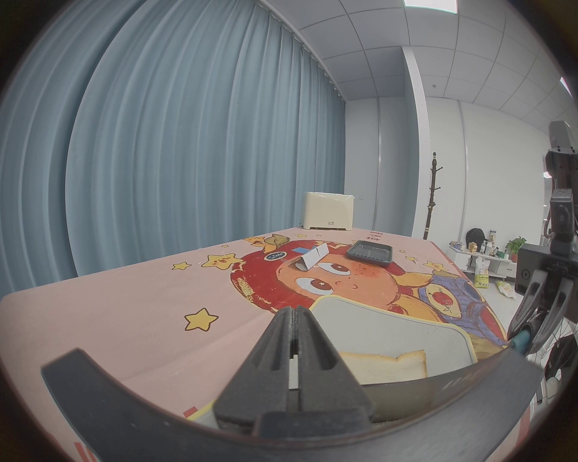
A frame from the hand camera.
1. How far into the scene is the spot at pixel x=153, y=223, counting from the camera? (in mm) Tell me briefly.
About 619 mm.
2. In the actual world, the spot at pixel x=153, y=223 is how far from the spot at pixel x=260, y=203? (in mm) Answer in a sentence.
It's about 766 mm.
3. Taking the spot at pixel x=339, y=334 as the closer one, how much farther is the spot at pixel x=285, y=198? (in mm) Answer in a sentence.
The spot at pixel x=285, y=198 sits 1323 mm further back.
